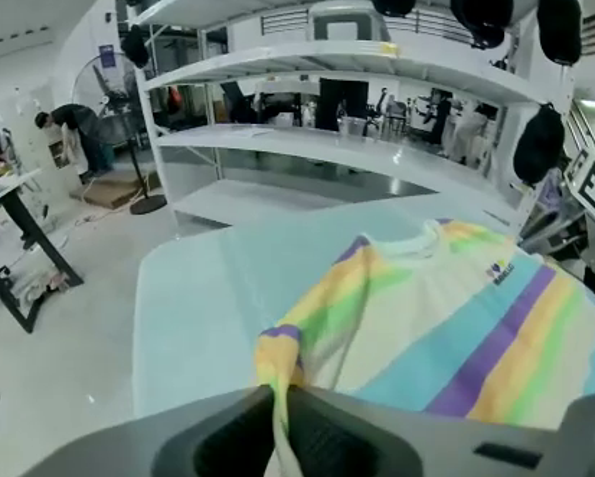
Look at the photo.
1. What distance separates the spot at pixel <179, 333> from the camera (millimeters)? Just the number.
145
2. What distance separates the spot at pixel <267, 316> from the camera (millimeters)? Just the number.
168
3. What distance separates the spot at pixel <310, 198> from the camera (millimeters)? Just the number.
1606
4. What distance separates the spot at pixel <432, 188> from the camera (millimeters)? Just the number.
761
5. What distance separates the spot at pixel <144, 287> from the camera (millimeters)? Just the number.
182
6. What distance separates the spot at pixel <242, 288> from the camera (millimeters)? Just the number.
192
